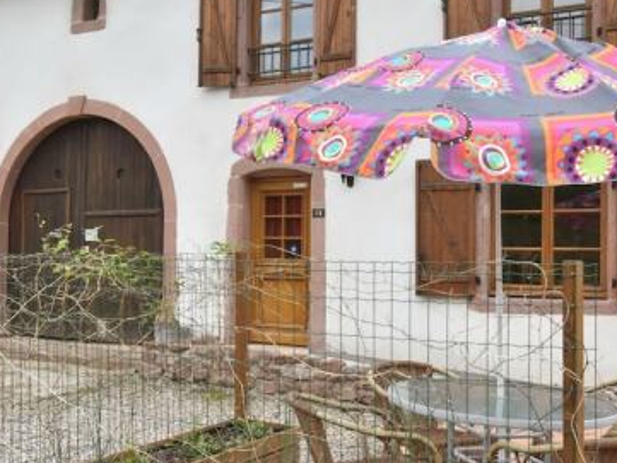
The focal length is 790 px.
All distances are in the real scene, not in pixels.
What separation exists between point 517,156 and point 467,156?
150 mm

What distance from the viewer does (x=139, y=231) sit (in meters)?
9.14

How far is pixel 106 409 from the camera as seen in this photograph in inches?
186

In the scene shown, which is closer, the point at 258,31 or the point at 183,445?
the point at 183,445

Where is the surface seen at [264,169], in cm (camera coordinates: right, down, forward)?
(-46, -63, 812)

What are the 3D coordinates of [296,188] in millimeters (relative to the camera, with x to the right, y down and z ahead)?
(-127, -437, 8145)

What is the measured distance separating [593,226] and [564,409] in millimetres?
4844

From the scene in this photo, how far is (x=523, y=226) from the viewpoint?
23.0 ft

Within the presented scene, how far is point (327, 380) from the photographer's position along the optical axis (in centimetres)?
641

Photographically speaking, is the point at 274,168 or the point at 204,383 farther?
the point at 274,168

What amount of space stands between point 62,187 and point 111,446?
6438mm

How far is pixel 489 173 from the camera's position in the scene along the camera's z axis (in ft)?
8.15

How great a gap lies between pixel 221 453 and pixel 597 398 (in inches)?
64.2

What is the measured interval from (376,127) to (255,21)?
6.24 m

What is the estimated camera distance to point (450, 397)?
2.96 meters

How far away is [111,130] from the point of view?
9325mm

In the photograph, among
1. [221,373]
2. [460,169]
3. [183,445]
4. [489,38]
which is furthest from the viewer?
[221,373]

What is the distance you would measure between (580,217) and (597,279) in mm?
532

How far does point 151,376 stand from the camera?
4.70 meters

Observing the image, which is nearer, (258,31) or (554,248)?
(554,248)

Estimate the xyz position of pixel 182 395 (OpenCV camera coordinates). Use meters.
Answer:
(-0.79, 1.03, 4.93)

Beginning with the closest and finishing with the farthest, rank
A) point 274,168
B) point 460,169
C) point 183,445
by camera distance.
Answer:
point 460,169 < point 183,445 < point 274,168

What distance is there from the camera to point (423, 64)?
3005mm
